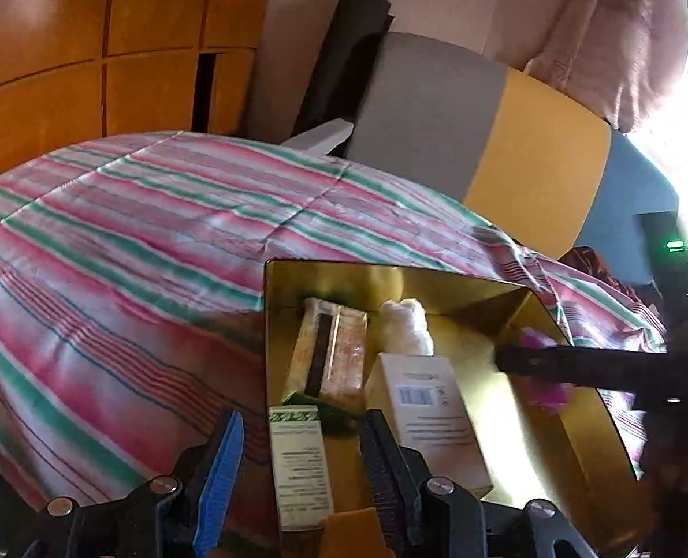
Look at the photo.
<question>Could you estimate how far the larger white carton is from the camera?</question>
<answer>Around 0.177 m</answer>
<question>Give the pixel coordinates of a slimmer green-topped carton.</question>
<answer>(300, 463)</answer>
